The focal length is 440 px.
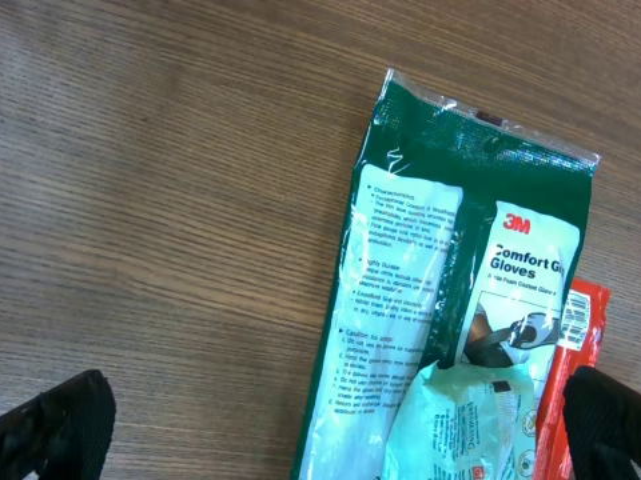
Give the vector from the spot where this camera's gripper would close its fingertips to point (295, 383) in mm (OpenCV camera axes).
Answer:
(-15, 34, 112)

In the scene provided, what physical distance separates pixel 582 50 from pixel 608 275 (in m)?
0.13

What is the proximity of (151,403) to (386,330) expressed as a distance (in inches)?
4.30

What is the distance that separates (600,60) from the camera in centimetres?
24.1

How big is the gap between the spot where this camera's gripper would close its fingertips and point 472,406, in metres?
0.11

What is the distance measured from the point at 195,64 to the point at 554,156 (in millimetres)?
187

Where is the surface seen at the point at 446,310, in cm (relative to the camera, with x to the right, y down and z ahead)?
(6.2, 3.4, 20.9)

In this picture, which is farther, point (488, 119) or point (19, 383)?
point (488, 119)

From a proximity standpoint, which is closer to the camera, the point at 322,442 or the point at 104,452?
the point at 104,452

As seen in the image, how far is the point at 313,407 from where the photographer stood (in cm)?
19.3

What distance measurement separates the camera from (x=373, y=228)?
19.8 cm

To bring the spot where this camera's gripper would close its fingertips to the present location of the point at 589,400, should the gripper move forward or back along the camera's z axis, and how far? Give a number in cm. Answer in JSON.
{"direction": "back", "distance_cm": 1.8}

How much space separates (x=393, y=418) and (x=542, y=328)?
0.302ft

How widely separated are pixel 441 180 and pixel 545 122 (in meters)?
0.08

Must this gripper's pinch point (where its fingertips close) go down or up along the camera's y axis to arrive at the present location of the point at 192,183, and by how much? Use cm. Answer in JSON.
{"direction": "up", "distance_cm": 5.9}

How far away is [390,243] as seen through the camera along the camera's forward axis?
7.83 inches

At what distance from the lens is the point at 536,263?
0.22 meters

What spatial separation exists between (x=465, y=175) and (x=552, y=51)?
0.10 m

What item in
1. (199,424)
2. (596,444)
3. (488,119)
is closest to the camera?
(596,444)

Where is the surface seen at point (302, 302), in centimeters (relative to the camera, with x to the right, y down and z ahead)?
(-0.8, 2.9, 20.7)

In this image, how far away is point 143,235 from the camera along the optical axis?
0.19 m

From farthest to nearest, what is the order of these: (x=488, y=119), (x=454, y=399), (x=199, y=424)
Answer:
1. (x=488, y=119)
2. (x=199, y=424)
3. (x=454, y=399)

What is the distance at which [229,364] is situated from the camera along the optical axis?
0.20 m

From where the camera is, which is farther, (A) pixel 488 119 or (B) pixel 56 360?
(A) pixel 488 119

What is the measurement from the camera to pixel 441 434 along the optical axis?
17.6cm

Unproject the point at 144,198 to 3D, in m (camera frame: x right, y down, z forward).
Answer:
(-0.076, -0.018, 0.191)

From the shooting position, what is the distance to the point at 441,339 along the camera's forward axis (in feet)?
0.69
